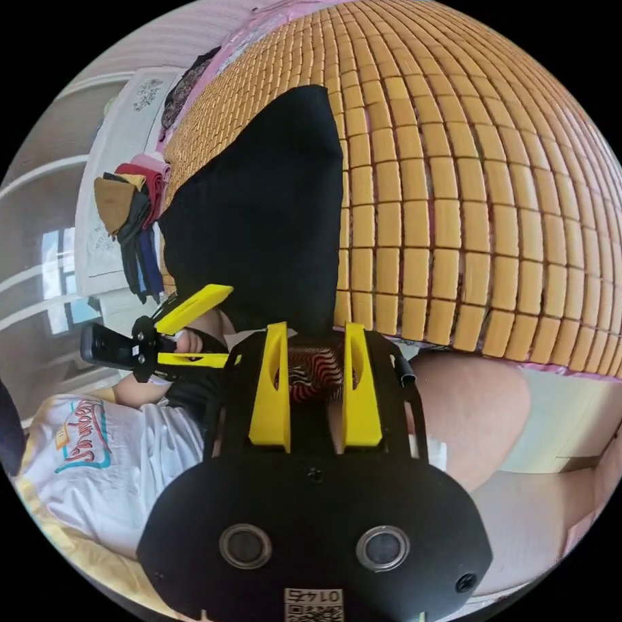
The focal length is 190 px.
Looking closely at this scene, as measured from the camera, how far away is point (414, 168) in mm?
142

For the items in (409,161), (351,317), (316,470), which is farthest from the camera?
(351,317)

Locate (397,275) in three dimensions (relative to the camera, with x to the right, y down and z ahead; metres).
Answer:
(0.086, -0.036, 0.180)

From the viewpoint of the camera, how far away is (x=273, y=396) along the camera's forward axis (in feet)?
0.232

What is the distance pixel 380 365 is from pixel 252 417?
59 mm

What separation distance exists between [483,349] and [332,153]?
26.5cm

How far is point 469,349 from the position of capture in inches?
5.74

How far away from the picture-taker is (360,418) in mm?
61

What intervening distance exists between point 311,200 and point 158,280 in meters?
1.007

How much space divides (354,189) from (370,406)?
0.211 metres

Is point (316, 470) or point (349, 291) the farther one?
point (349, 291)

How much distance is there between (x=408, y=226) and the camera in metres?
0.161

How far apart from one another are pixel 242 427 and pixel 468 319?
0.636 feet

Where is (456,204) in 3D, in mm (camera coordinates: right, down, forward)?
(129, -98, 127)

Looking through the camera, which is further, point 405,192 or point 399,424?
point 405,192

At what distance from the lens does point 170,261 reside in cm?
47.8

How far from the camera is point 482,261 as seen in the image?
4.90 inches

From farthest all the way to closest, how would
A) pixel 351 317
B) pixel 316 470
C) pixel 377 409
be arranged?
pixel 351 317 > pixel 377 409 > pixel 316 470

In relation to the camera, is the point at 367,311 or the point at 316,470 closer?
the point at 316,470

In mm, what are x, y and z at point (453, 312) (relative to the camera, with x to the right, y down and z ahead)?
(134, -1, 150)

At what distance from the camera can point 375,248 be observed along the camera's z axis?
0.618 feet

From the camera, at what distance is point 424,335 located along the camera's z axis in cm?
17.3

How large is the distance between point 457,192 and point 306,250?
174mm
